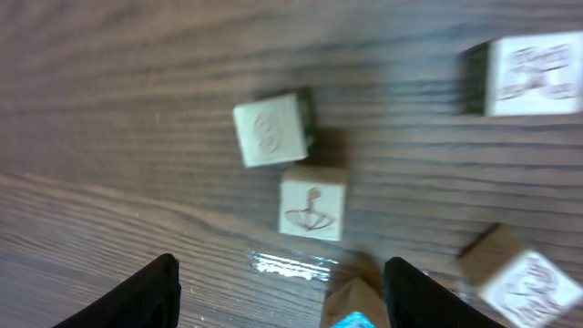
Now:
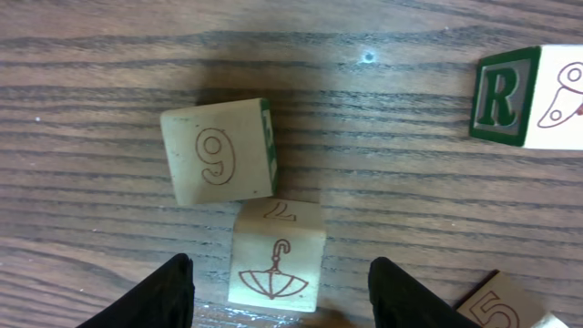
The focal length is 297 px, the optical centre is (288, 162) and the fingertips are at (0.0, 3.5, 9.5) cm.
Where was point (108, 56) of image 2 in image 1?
[199, 73]
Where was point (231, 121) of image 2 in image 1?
[276, 111]
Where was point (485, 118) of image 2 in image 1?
[470, 96]
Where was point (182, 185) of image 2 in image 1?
[247, 155]
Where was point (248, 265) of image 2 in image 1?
[291, 206]
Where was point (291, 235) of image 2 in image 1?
[321, 185]
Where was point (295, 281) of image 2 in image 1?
[324, 218]
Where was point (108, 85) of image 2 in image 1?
[199, 92]
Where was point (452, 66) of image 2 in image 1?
[446, 57]
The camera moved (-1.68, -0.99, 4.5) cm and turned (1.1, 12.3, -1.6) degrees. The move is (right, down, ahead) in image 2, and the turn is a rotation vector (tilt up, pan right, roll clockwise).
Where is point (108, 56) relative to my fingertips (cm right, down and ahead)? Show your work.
In image 1: (199, 73)
Lens distortion: small
Without the rotation = (199, 73) rotated by (-1.1, -12.3, 1.6) degrees = (127, 68)
Parallax in x = 127 − 108 = 19 px
Pixels from centre = 127 − 288 = -161 px
Depth = (focal length × move right − pixels from centre × move ahead) / parallax = (297 × (-1.68) − (-161) × 4.5) / 19 = (-498.96 − (-724.5)) / 19 = 225.54 / 19 = 11.9 cm
Right of the camera ≈ -7.4 cm
Down from the camera ≈ -4.3 cm
From the fingertips = (right, down, depth) − fingertips = (-7.4, -4.3, 11.9) − (0.0, 3.5, 9.5) = (-7.4, -7.8, 2.4) cm
Between the fingers? no
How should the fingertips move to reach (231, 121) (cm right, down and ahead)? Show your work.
In image 1: (276, 111)
Lens distortion: small
Without the rotation = (276, 111) rotated by (-1.1, -12.3, 1.6) degrees = (212, 114)
Parallax in x = 212 − 231 = -19 px
Pixels from centre = 212 − 288 = -76 px
Depth = (focal length × move right − pixels from centre × move ahead) / parallax = (297 × (-1.68) − (-76) × 4.5) / (-19) = (-498.96 − (-342)) / (-19) = -156.96 / (-19) = 8.3 cm
Right of the camera = (x − centre x) × depth / focal length = (231 − 288) × 8.3 / 297 = -1.6 cm
Down from the camera = (y − centre y) × depth / focal length = (121 − 162) × 8.3 / 297 = -1.1 cm
From the fingertips = (right, down, depth) − fingertips = (-1.6, -1.1, 8.3) − (0.0, 3.5, 9.5) = (-1.6, -4.6, -1.2) cm
Between the fingers? no
